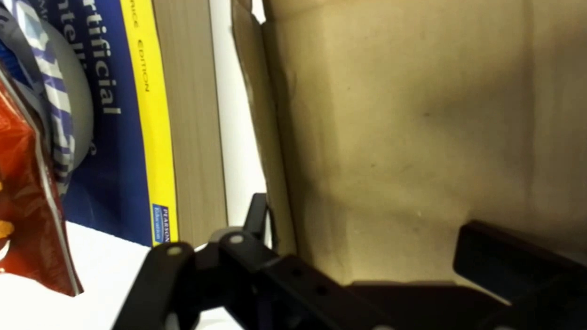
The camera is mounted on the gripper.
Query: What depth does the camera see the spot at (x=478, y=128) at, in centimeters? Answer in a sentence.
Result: The camera sees the spot at (x=478, y=128) at a depth of 13.8 cm.
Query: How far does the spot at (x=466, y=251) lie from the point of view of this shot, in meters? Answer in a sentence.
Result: The camera sees the spot at (x=466, y=251) at a depth of 0.149 m.
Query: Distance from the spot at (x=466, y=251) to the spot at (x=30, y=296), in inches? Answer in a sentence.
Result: The distance of the spot at (x=30, y=296) from the spot at (x=466, y=251) is about 21.8 in.
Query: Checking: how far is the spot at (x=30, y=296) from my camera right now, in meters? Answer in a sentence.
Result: The camera sees the spot at (x=30, y=296) at a depth of 0.469 m.
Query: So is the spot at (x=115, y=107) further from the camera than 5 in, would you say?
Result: Yes.
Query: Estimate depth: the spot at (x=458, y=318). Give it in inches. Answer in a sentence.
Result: The estimated depth of the spot at (x=458, y=318) from the camera is 3.3 in.
